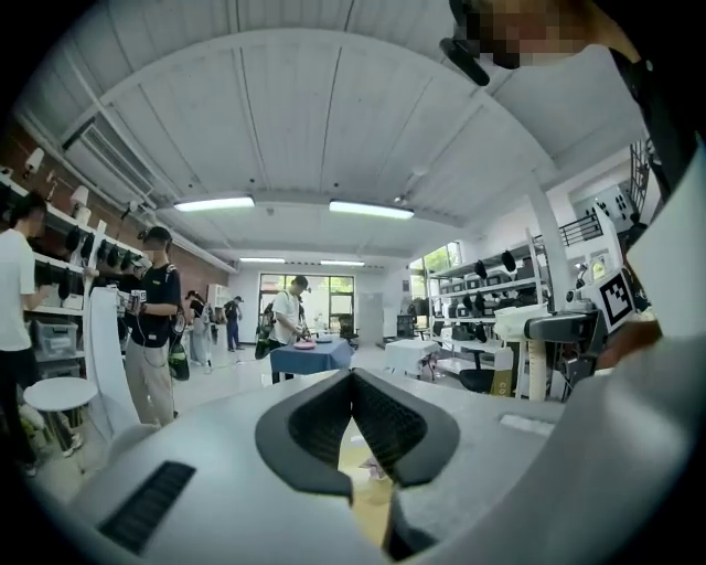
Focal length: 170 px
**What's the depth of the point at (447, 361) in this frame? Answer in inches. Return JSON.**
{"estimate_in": 117.5}

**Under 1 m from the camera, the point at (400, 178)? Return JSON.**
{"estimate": false}

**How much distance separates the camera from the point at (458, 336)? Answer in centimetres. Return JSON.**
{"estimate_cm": 255.2}

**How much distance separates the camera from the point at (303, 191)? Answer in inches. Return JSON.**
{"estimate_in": 89.1}

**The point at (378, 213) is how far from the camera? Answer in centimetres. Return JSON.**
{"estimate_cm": 225.8}

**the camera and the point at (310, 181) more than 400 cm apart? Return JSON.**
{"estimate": false}

